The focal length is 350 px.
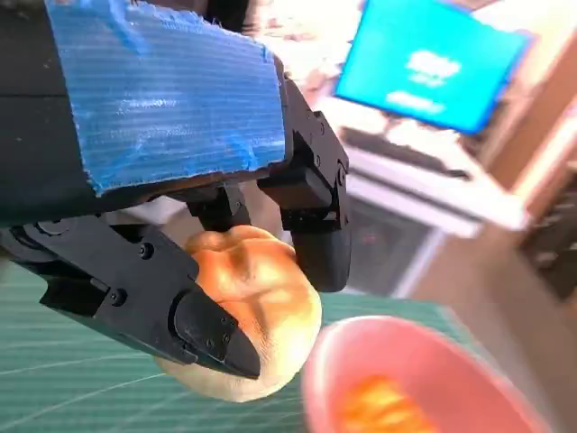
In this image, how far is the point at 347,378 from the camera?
32.7 centimetres

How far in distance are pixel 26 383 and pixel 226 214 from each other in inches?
9.46

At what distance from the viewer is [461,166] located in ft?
3.894

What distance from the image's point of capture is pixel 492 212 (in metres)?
0.990

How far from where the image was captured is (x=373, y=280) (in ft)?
4.792

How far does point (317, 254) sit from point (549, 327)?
2.454 meters

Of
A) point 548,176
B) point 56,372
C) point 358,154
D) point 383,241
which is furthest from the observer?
point 548,176

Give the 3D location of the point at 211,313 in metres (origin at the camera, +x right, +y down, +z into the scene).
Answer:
(-0.020, 0.026, 0.095)

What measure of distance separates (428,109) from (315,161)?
3.856 ft

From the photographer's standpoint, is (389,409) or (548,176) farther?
(548,176)

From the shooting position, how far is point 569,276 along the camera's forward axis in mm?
2178

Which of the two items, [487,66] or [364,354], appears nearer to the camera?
[364,354]

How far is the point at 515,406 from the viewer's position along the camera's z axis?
29.1 cm

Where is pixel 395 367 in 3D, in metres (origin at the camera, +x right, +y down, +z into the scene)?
(0.104, 0.144, 0.340)

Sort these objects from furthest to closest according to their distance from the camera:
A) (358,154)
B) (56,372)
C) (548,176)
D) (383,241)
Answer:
1. (548,176)
2. (383,241)
3. (358,154)
4. (56,372)

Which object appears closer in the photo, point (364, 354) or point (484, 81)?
point (364, 354)

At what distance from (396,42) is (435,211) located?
0.503m

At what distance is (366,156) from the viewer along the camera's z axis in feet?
3.266

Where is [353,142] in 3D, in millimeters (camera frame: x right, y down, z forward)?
(197, -225, 1048)

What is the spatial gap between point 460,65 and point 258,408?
3.758 ft

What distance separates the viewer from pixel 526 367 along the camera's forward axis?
162.5 cm

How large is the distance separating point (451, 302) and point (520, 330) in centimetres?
39.1

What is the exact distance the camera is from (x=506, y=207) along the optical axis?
101.0 cm
